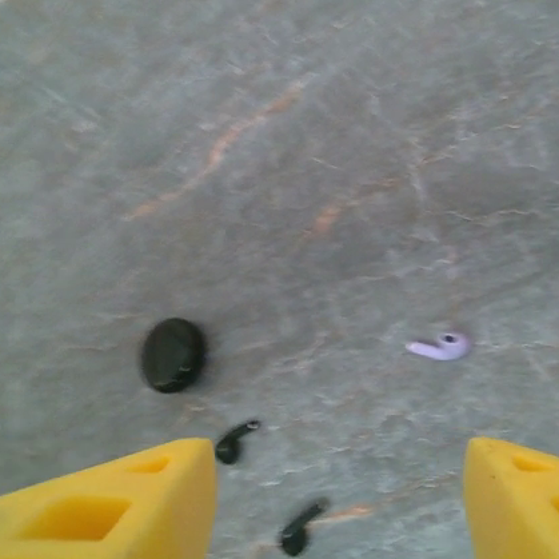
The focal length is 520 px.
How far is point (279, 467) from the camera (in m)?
0.301
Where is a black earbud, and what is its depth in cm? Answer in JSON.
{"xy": [227, 450], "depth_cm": 31.1}
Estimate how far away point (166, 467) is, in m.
0.077
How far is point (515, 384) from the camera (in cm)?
25.4
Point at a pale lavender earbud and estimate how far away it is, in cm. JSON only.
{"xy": [452, 346], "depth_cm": 27.0}
